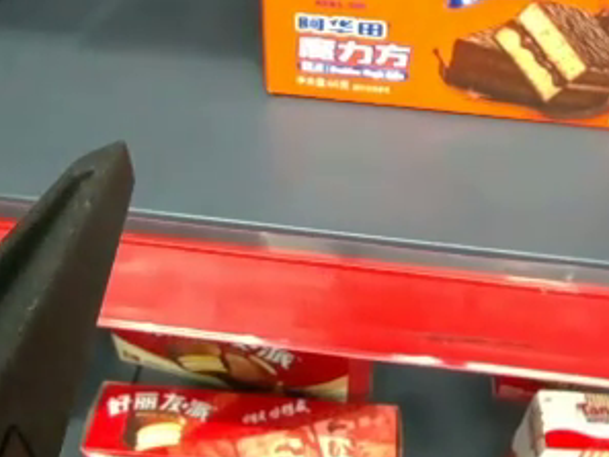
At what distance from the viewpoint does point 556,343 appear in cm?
25.7

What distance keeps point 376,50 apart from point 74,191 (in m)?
0.210

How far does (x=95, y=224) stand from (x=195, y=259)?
155 mm

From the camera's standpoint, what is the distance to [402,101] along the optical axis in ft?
1.016

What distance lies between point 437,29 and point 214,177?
11.4cm

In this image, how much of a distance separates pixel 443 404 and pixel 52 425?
61.3 cm

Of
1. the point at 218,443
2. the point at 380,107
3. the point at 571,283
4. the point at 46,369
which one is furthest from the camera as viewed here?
the point at 218,443

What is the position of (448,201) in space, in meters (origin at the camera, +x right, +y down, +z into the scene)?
(0.059, -0.011, 0.271)

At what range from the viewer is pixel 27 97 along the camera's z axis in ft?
1.060

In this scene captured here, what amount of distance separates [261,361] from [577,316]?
1.273ft

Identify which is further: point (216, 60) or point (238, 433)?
point (238, 433)

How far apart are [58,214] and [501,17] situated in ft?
0.735

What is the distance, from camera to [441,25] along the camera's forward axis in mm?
280

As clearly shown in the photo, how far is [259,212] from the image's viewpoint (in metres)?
0.268

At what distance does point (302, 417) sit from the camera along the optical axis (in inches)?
21.43

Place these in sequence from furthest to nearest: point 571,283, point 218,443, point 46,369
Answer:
point 218,443 > point 571,283 > point 46,369

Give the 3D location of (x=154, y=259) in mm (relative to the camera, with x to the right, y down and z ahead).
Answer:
(-57, 11, 265)

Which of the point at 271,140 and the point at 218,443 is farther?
the point at 218,443

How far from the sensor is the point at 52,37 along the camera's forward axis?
0.358 metres

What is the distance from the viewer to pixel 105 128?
0.306m

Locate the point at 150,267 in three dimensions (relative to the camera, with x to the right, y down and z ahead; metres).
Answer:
(-0.059, 0.015, 0.266)

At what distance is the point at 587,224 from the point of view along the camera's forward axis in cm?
26.3
